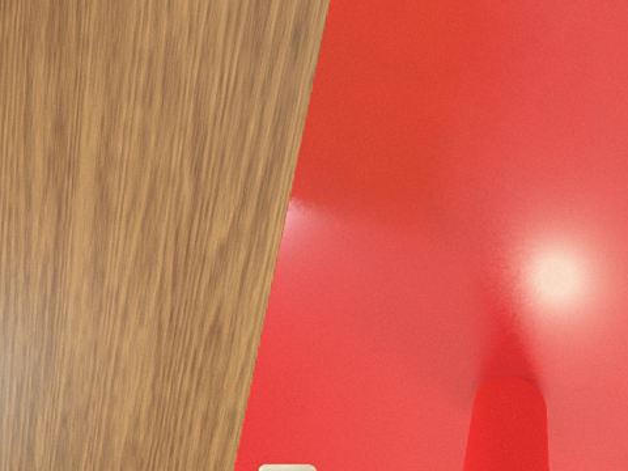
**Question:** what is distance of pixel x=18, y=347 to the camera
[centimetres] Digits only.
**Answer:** 24.9

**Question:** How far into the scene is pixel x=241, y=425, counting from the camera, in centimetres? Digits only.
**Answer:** 22.9

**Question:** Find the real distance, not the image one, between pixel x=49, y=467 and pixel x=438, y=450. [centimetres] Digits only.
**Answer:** 73.4

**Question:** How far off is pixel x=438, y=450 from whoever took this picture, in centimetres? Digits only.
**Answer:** 91.3

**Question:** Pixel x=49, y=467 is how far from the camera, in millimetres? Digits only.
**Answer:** 261

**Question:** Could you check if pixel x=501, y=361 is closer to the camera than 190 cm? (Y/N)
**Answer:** Y

